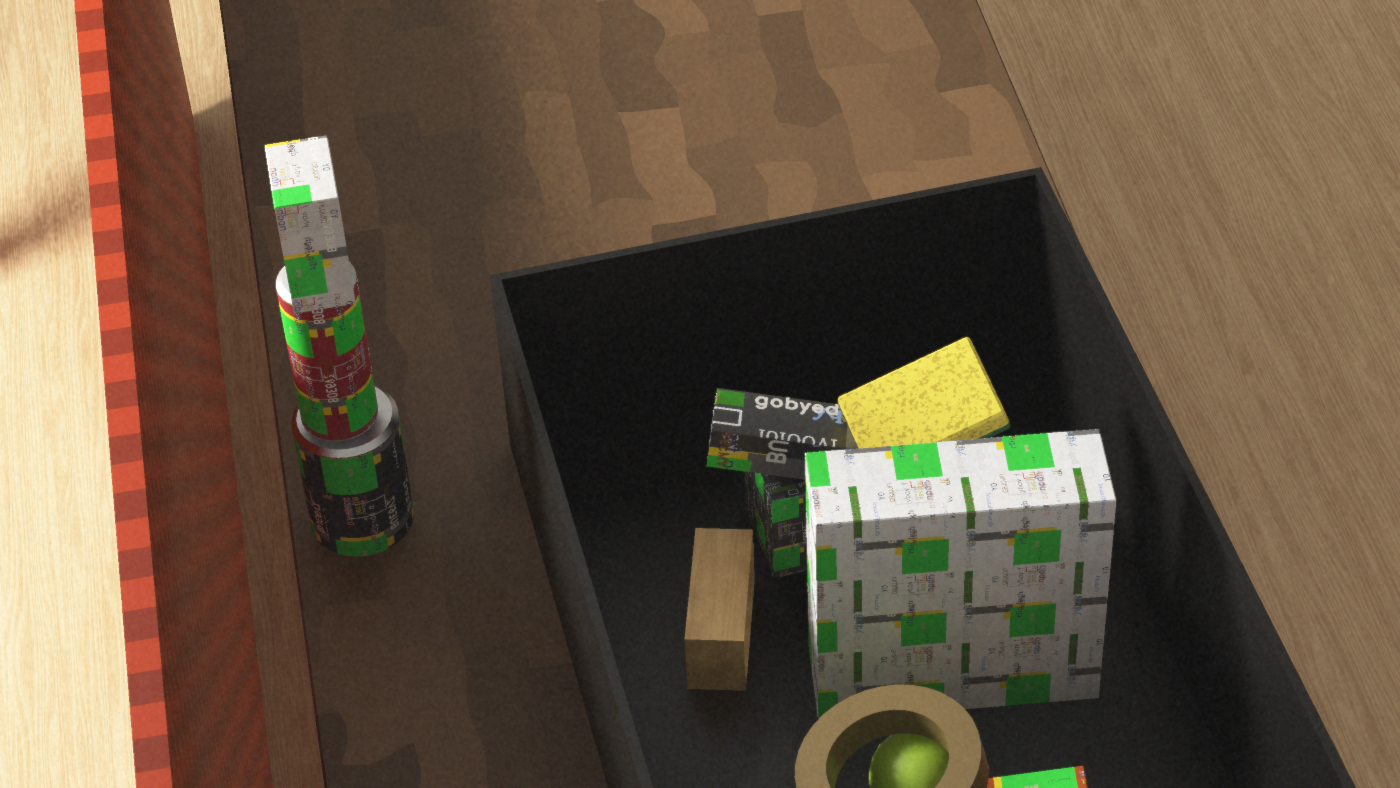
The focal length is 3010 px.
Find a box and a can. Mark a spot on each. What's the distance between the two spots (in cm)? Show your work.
Box: at (960, 568), depth: about 190.6 cm
Can: at (330, 366), depth: about 200.0 cm
Gap across the image: about 43.0 cm
Depth gap = 200.0 - 190.6 = 9.4 cm
Distance = sqrt(gap across the image^2 + depth gap^2) = sqrt(43.0^2 + 9.4^2) = 44.0 cm
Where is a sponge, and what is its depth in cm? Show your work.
Position in the image: (927, 402)
Edges: (857, 443), (990, 381)
Size in pixels = sqrt((990 - 857)^2 + (443 - 381)^2) = 147 px
Actual size: about 9.7 cm
Depth = focal length * actual size / size in pixels = 3010 * 9.7 / 147 = 198.6 cm
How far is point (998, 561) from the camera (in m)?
1.90
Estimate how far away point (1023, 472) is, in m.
1.89
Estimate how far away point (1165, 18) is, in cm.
349.5
